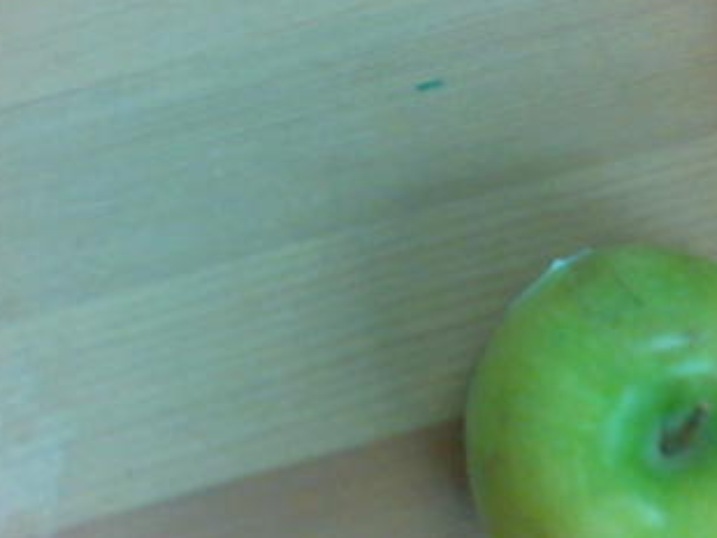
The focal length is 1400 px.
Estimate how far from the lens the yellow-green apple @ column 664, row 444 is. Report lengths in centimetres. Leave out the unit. 22.9
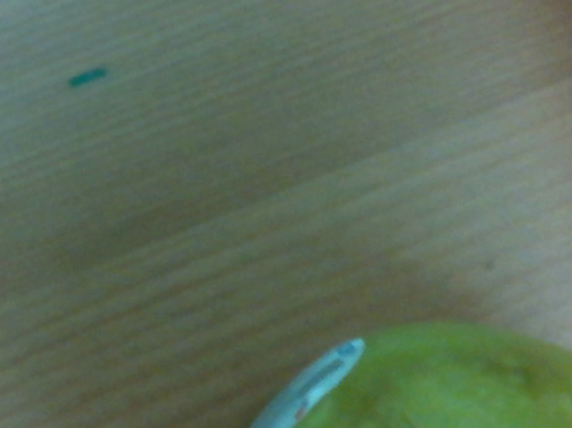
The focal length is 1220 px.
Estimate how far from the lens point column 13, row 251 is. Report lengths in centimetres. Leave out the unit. 17.2
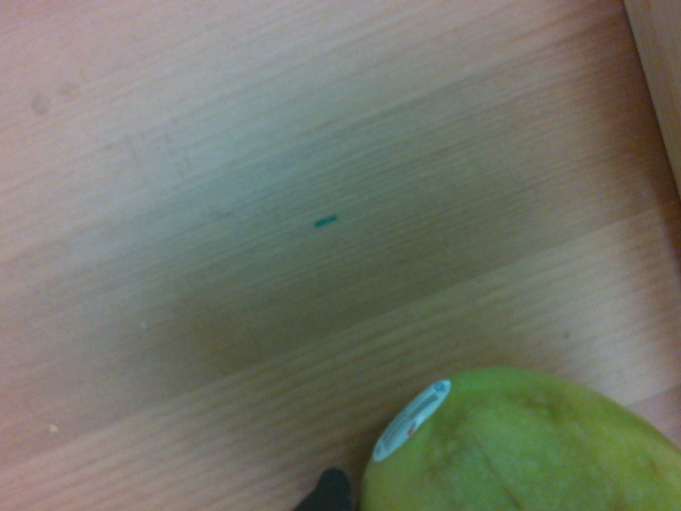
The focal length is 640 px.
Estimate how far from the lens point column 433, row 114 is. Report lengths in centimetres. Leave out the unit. 14.8
